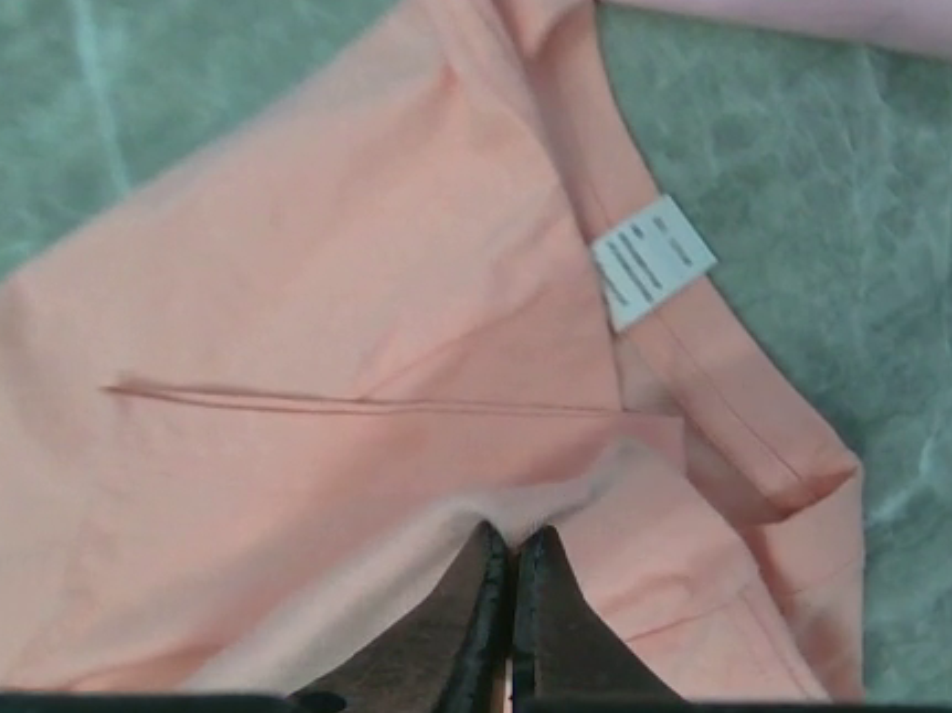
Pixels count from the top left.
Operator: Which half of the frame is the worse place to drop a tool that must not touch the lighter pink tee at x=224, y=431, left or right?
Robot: left
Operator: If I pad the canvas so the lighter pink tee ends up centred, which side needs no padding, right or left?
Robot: right
